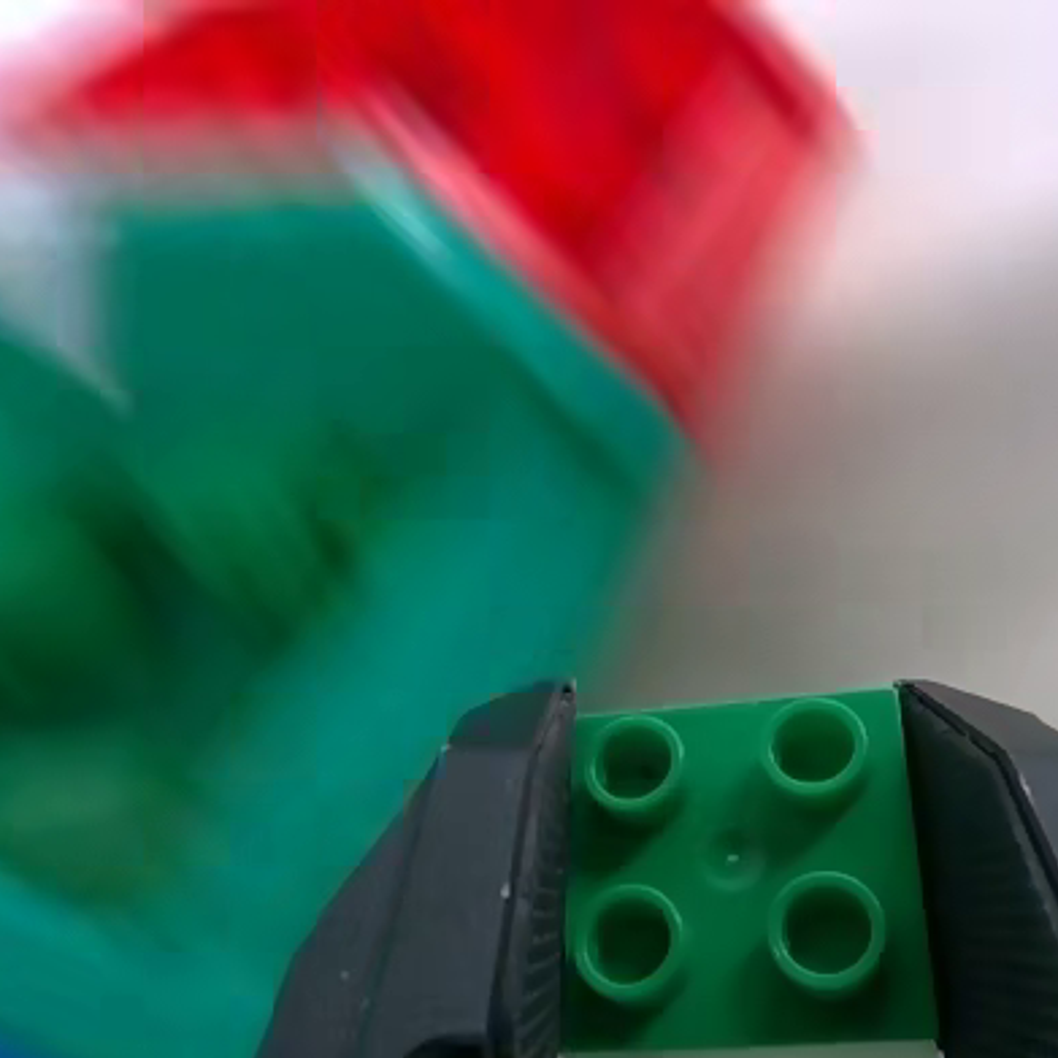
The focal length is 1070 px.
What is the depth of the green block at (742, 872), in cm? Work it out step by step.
Actual size ≈ 2.8 cm
Endpoints: (734, 706), (751, 1046)
Size in the image = √((751 - 734)² + (1046 - 706)²) = 340 px
Depth = focal length · actual size / size in the image = 1070 · 2.8 / 340 = 8.8 cm
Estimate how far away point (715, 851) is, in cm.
8.6
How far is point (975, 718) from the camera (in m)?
0.080
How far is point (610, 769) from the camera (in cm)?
9.3
